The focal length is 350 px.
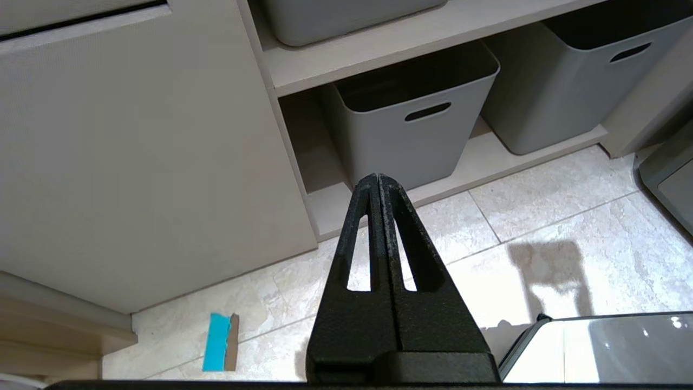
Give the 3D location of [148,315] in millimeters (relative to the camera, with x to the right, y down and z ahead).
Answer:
(-403, 233, 712)

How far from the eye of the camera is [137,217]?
0.476m

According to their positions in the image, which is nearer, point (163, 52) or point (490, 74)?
point (163, 52)

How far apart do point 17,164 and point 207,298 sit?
1.458 ft

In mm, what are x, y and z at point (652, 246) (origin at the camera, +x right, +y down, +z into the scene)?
(645, 96, 732)

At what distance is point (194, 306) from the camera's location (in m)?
0.717

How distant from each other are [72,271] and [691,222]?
3.697ft

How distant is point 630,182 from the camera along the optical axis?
803 millimetres

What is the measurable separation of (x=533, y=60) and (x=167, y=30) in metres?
0.598

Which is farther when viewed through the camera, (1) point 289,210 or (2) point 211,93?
(1) point 289,210

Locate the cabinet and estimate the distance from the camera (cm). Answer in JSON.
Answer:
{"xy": [135, 163], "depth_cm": 39.9}

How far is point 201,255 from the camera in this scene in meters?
0.612

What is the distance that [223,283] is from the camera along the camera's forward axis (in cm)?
73.6

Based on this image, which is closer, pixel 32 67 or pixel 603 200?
pixel 32 67

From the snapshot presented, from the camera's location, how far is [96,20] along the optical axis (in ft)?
0.930

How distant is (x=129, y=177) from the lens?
1.351ft

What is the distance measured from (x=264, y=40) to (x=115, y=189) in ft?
0.840

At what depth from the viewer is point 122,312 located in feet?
2.238
